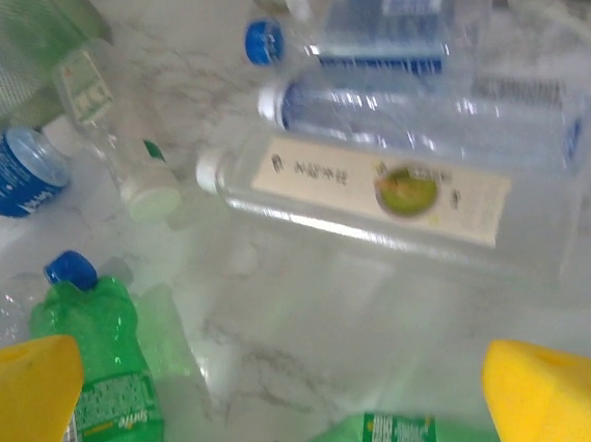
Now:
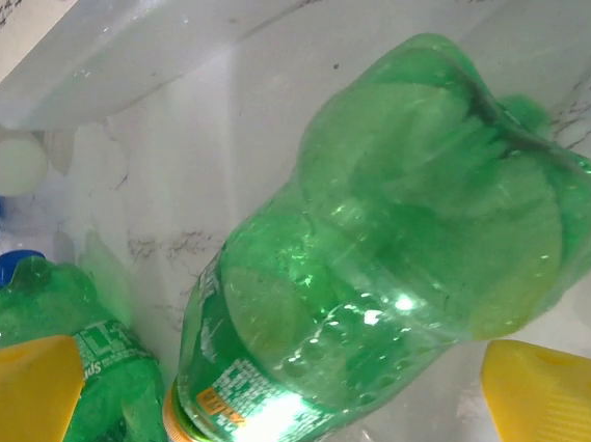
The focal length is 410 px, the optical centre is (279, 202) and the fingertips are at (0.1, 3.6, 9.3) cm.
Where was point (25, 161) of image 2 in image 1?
[166, 207]
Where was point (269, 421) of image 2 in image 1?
out of view
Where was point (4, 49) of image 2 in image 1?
[296, 184]
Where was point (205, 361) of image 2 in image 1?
out of view
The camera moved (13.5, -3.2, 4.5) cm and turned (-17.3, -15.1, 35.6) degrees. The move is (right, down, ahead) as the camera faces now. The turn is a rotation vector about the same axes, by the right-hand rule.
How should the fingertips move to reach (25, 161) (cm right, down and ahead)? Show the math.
Same point in image 1: (166, 207)
Lens distortion: small
With the camera's turn undone = (166, 207) rotated by (17.3, 15.1, -35.6) degrees = (256, 122)
Parallax in x = 256 - 25 = 231 px
Pixels from centre = 256 - 279 = -23 px
Depth = (focal length * move right - pixels from centre * move ahead) / parallax = (410 * 13.5 - (-23) * 4.5) / 231 = (5535 - (-103.5)) / 231 = 5638.5 / 231 = 24.4 cm
Right of the camera: about -15.3 cm
Down from the camera: about -2.5 cm
Offset = (right, down, depth) - fingertips = (-15.3, -2.5, 24.4) - (0.1, 3.6, 9.3) = (-15.4, -6.1, 15.1) cm
Between the fingers? no
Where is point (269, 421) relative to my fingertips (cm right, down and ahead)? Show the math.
Same point in image 1: out of view, so can't triangulate
Depth by eye: about 9.5 cm
Right of the camera = (x - centre x) * depth / focal length = (269 - 279) * 9.5 / 410 = -0.2 cm
Down from the camera = (y - centre y) * depth / focal length = (421 - 202) * 9.5 / 410 = 5.1 cm
Offset = (right, down, depth) - fingertips = (-0.2, 5.1, 9.5) - (0.1, 3.6, 9.3) = (-0.3, 1.5, 0.2) cm
Between the fingers? maybe
